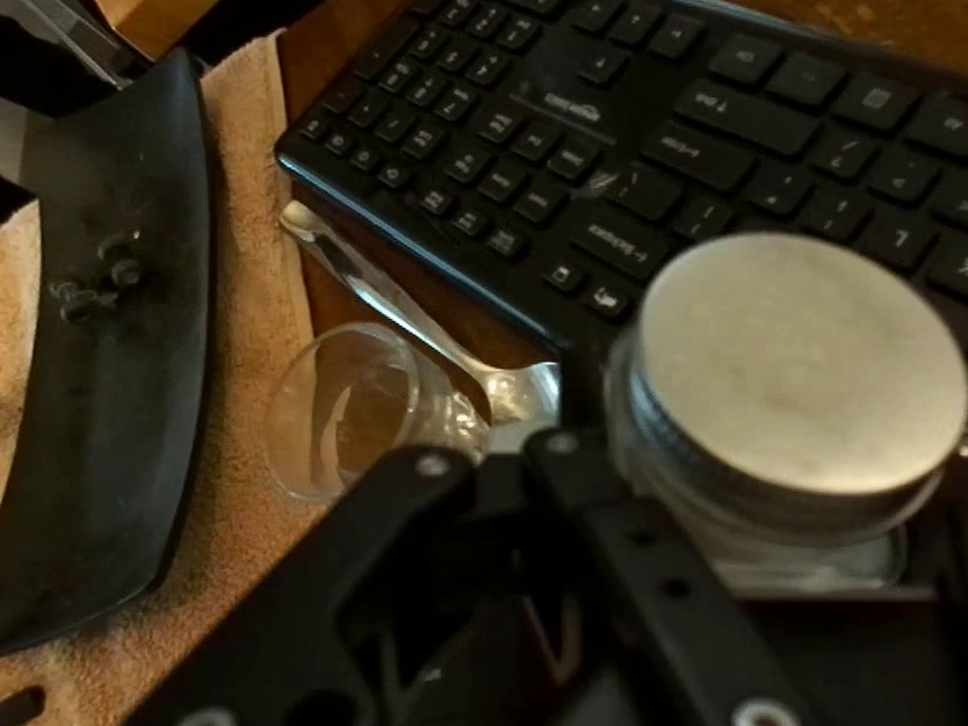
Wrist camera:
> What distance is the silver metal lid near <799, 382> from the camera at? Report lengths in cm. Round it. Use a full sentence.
The silver metal lid near <799, 382> sits 11 centimetres from the camera.
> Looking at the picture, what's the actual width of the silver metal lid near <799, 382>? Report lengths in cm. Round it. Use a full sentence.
Measured across, the silver metal lid near <799, 382> comes to 4 centimetres.
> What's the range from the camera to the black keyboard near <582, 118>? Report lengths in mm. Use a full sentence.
From where the picture was taken, the black keyboard near <582, 118> is about 298 millimetres away.
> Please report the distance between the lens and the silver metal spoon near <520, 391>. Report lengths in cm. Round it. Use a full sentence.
The silver metal spoon near <520, 391> has a depth from the camera of 27 centimetres.
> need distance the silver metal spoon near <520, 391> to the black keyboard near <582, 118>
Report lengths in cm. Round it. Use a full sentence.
The vector from the silver metal spoon near <520, 391> to the black keyboard near <582, 118> has a length of 10 centimetres.
